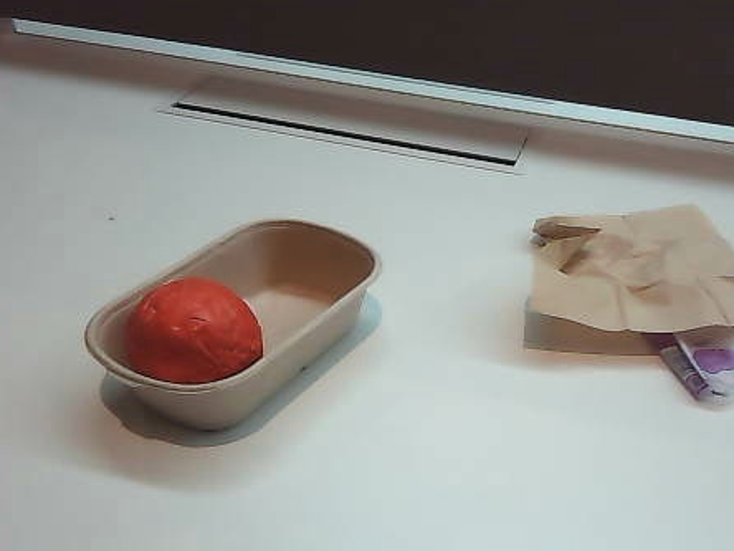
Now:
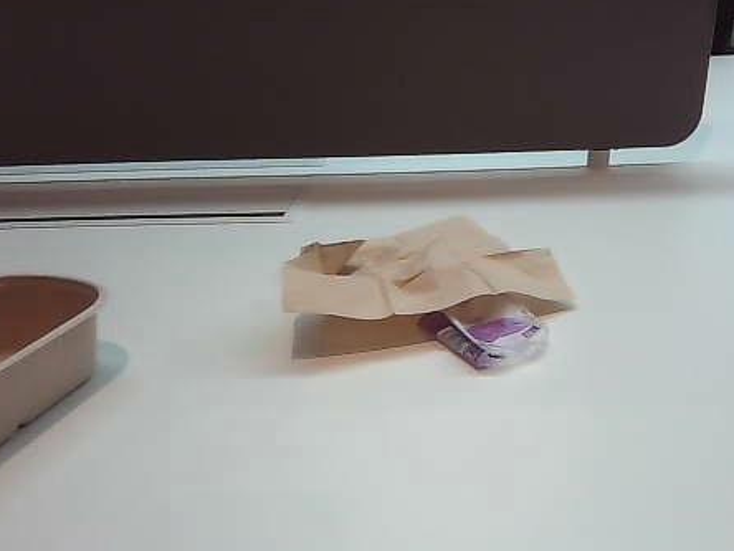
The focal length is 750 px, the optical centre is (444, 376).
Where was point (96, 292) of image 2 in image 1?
[373, 259]
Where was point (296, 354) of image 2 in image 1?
[526, 342]
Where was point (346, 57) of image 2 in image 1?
[610, 7]
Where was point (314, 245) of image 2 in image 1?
[553, 227]
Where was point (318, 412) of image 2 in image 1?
[548, 415]
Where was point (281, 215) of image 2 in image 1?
[513, 165]
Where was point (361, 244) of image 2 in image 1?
[598, 231]
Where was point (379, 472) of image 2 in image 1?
[602, 494]
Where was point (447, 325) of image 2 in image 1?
[673, 344]
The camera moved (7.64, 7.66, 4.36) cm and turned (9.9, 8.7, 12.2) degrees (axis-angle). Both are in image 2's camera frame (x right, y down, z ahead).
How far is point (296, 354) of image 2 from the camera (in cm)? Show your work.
Same point in image 1: (526, 342)
Lens distortion: small
Without the rotation = (526, 342) rotated by (-9.9, -8.7, -12.2) degrees = (417, 467)
Shift in x = 417 - 296 = 121 px
Pixels from centre = 417 - 444 = -27 px
Depth = (focal length * move right - pixels from centre * move ahead) / shift = (750 * 7.64 - (-27) * 4.36) / 121 = (5730 - (-117.72)) / 121 = 5847.72 / 121 = 48.3 cm
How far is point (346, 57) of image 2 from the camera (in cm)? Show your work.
Same point in image 1: (610, 7)
Lens distortion: small
Without the rotation = (610, 7) rotated by (-9.9, -8.7, -12.2) degrees = (426, 147)
Shift in y = 147 - 57 = 90 px
Pixels from centre = 147 - 376 = -229 px
Depth = (focal length * move down - pixels from centre * move ahead) / shift = (750 * 7.66 - (-229) * 4.36) / 90 = (5745 - (-998.44)) / 90 = 6743.44 / 90 = 74.9 cm
